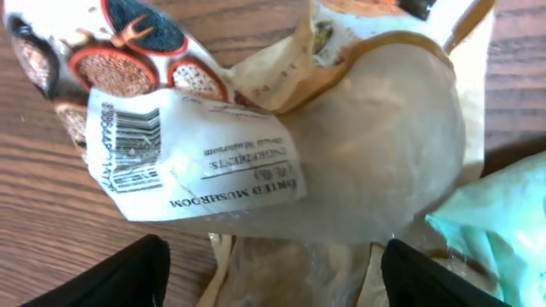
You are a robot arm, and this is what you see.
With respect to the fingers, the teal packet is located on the right.
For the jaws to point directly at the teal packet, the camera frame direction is up.
